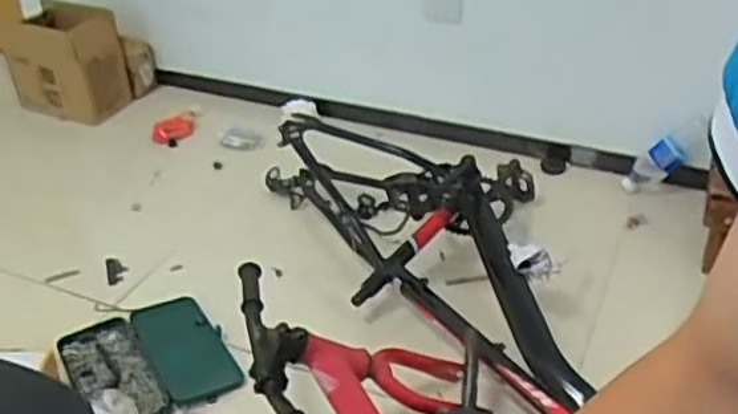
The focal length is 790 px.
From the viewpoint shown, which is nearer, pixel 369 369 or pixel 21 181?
pixel 369 369

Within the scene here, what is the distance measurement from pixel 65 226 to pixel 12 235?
10.4cm

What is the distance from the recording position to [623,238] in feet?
5.094

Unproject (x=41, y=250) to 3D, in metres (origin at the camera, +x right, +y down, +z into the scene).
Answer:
(-0.682, 0.090, 1.641)

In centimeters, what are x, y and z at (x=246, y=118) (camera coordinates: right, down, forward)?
(-29.7, -21.3, 190.2)

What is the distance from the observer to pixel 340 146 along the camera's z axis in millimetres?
1564

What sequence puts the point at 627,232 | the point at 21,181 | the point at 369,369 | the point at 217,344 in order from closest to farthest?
the point at 369,369, the point at 217,344, the point at 627,232, the point at 21,181

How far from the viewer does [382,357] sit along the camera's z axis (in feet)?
3.844

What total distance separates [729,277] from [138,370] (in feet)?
3.582

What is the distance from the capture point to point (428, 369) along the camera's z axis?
120.5cm

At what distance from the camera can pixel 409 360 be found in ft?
3.918

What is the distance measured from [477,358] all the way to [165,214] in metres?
0.827

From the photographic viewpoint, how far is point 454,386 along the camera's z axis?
48.73 inches

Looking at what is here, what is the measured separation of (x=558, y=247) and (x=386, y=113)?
55.4 cm

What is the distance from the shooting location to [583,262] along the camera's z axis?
59.56 inches

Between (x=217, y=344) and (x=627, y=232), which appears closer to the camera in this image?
(x=217, y=344)

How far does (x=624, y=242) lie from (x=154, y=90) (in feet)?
4.010

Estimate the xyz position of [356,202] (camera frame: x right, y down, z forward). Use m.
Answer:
(-0.027, -0.010, 1.661)

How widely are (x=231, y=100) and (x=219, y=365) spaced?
842mm

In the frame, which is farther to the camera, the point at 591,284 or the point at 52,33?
the point at 52,33

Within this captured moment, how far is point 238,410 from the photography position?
1223 mm

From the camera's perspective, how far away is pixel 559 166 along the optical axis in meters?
1.757

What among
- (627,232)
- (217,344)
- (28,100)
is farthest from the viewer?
(28,100)
